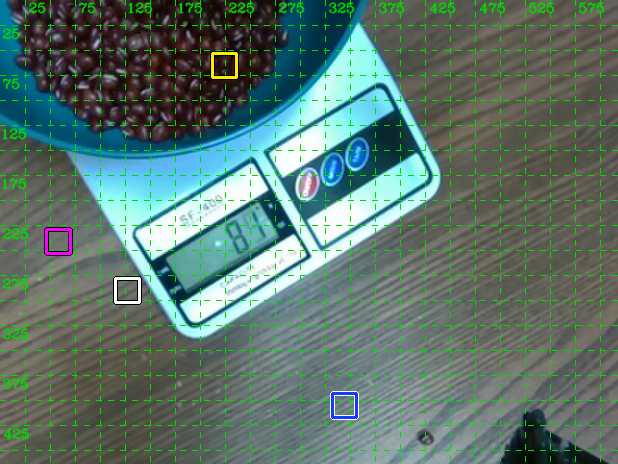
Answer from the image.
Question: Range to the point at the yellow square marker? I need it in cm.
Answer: around 23.1 centimetres

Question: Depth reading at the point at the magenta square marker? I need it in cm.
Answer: around 26.5 centimetres

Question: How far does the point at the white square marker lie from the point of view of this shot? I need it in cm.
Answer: around 27.0 centimetres

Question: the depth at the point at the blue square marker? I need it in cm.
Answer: around 28.5 centimetres

